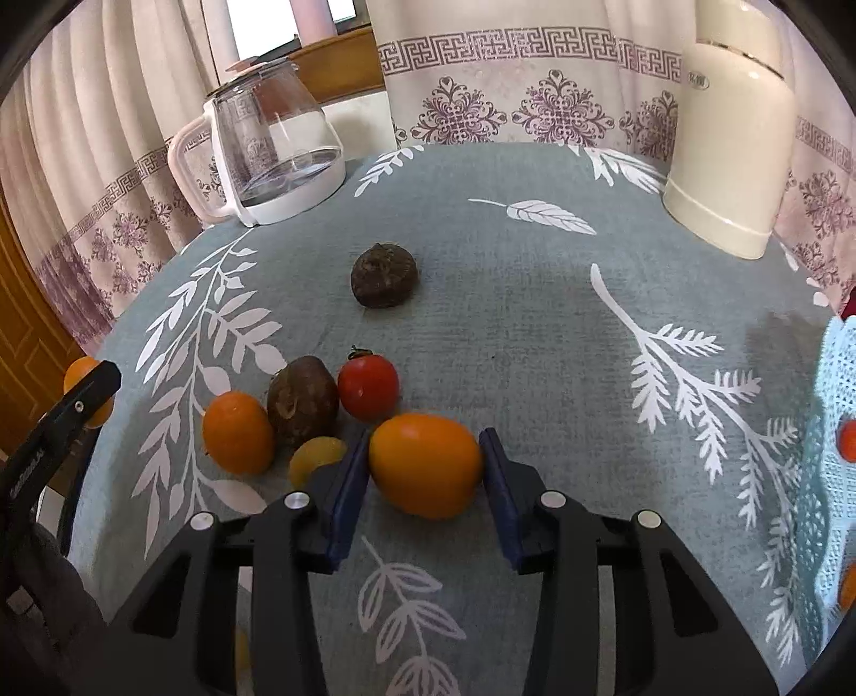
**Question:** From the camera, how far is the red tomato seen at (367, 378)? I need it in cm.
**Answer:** 13.8 centimetres.

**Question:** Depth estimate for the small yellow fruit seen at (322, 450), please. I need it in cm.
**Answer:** 12.1 centimetres.

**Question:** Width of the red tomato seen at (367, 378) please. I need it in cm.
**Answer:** 2.8 centimetres.

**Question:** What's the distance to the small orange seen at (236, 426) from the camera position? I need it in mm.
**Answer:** 123 millimetres.

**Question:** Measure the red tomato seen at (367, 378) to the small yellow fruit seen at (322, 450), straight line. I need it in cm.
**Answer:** 3.6 centimetres.

